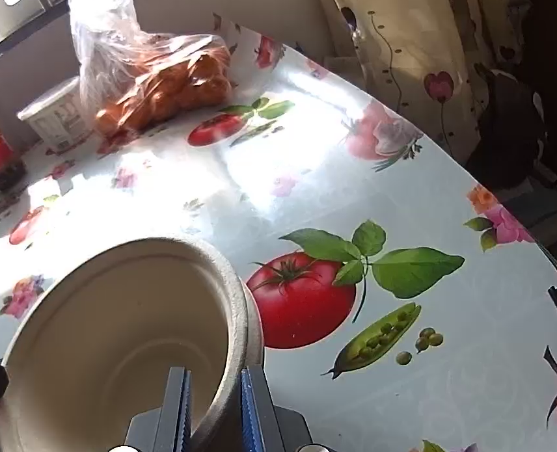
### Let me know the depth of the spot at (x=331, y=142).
Roughly 33.3 centimeters

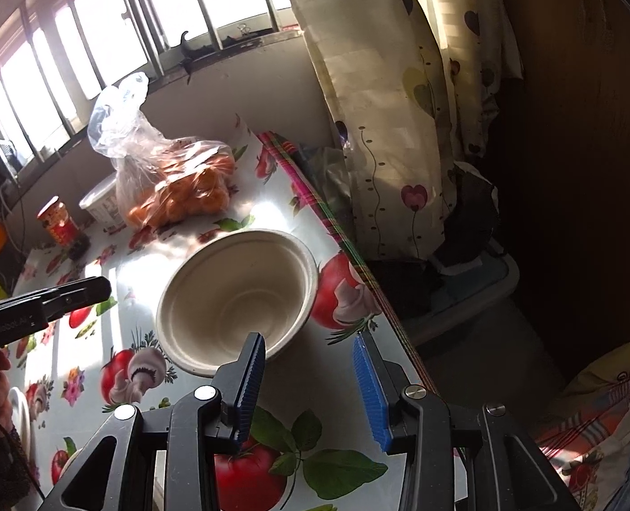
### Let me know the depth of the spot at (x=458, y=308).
Roughly 54.1 centimeters

